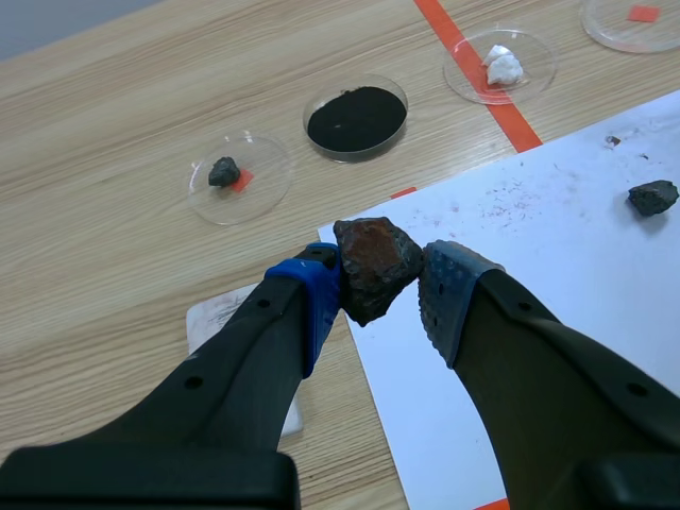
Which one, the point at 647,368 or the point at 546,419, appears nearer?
the point at 546,419

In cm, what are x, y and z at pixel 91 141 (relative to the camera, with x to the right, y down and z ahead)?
(-24.9, -12.0, 40.9)

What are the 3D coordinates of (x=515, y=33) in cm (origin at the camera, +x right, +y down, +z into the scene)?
(15.6, -20.8, 37.4)

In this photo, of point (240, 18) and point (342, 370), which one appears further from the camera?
point (240, 18)

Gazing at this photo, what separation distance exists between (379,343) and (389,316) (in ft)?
0.065

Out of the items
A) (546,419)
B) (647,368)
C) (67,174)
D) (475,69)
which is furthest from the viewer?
(67,174)

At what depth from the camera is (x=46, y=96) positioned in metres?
0.457

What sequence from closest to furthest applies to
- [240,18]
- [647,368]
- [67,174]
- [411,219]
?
[647,368], [411,219], [67,174], [240,18]

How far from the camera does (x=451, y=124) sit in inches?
13.39

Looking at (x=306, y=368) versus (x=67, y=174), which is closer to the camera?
(x=306, y=368)

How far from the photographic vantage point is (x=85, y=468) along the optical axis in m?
0.052

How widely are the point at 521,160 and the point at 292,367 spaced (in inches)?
10.61

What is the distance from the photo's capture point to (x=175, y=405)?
0.236ft

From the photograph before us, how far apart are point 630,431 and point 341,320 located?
22.0 cm

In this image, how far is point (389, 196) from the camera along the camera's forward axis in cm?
31.9

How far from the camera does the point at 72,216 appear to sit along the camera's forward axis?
0.368 metres

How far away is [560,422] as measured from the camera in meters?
0.082

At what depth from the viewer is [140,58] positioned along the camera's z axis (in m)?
0.457

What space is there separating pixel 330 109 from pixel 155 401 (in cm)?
33.6

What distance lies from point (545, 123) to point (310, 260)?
0.284 meters

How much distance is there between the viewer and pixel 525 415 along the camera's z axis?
9.3cm

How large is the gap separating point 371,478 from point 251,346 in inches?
7.29

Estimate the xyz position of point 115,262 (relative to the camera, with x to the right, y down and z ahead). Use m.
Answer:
(-0.185, 0.000, 0.336)
